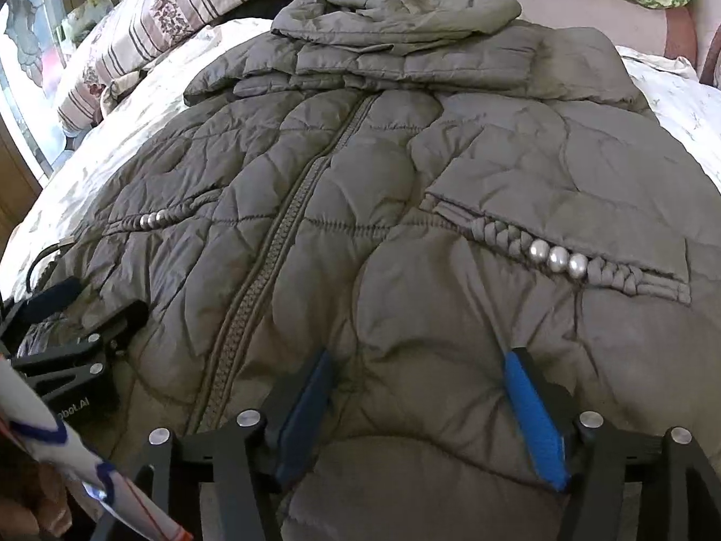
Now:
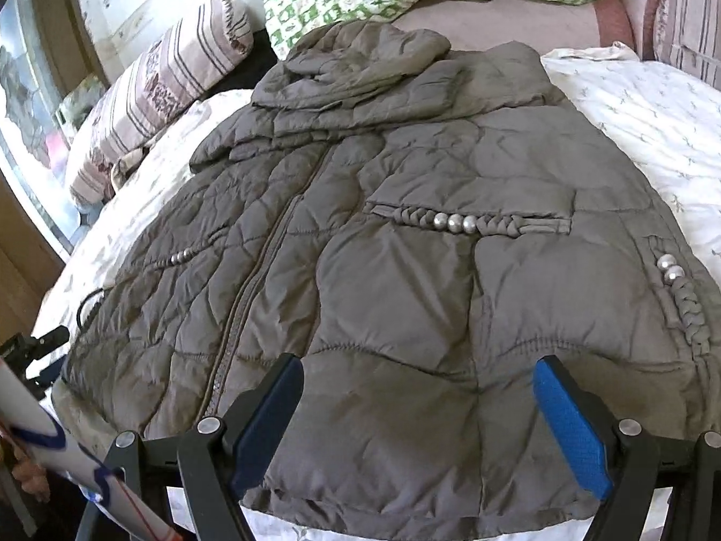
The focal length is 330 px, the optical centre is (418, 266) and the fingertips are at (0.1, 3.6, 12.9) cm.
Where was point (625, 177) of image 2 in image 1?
out of view
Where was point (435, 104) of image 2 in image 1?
[516, 77]
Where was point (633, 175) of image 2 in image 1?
out of view
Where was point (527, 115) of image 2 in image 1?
[620, 119]
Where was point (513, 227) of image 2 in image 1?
[632, 283]
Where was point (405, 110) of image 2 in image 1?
[477, 75]
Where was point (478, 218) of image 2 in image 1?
[590, 260]
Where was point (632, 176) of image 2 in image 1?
out of view
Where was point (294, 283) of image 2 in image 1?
[318, 319]
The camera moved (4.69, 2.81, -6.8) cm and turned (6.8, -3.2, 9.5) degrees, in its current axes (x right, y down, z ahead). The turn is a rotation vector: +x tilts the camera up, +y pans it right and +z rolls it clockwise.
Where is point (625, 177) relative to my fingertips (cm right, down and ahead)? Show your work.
In image 1: out of view, so can't triangulate
Depth ~ 18.4 cm
Right of the camera ~ 13.9 cm
Down from the camera ~ -6.0 cm
Offset = (right, down, depth) - fingertips = (13.9, -6.0, 18.4) - (0.1, 3.6, 12.9) = (13.8, -9.6, 5.5) cm
Would closing now pinch that exact spot? no
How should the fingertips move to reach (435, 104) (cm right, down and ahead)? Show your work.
In image 1: (516, 77)
Lens distortion: too large to triangulate
Depth ~ 29.8 cm
Right of the camera ~ 1.6 cm
Down from the camera ~ -16.0 cm
Offset = (right, down, depth) - fingertips = (1.6, -16.0, 29.8) - (0.1, 3.6, 12.9) = (1.5, -19.6, 16.9) cm
Would closing now pinch that exact spot? no
